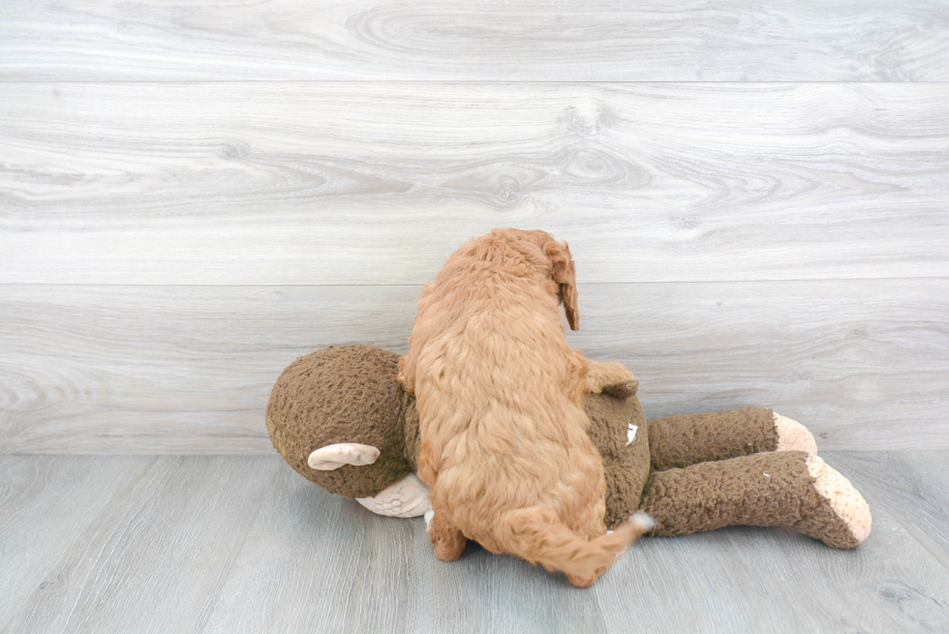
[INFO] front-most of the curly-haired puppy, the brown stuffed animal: The curly-haired puppy.
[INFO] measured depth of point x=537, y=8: 0.79 m.
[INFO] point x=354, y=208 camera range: 0.82 m.
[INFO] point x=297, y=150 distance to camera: 0.81 m.
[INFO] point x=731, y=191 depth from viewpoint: 0.82 m.
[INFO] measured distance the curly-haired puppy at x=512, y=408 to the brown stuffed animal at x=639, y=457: 0.20 m.
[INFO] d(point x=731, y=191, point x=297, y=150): 0.49 m.
